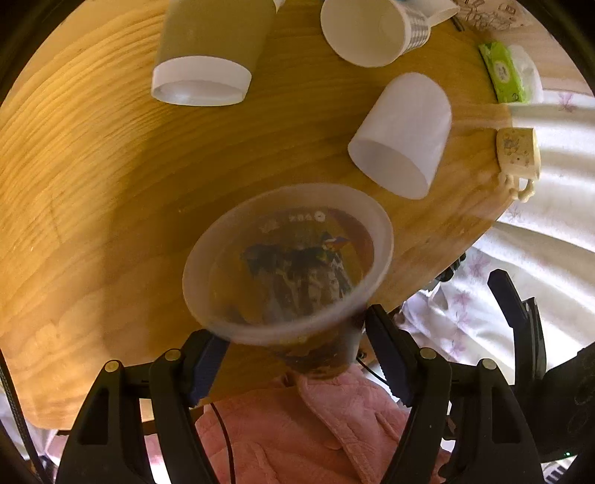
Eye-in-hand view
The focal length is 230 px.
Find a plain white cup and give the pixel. (x=403, y=135)
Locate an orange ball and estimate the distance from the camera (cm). No orange ball in view
